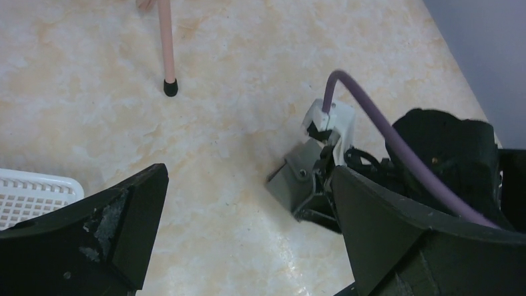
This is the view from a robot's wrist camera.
**How far is the white latticed plastic tray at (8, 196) laterally from where the fingertips are?**
left 27.2 centimeters

**Estimate how much forward motion is left before the fingertips draw even with the white latticed plastic tray.**
7.4 centimeters

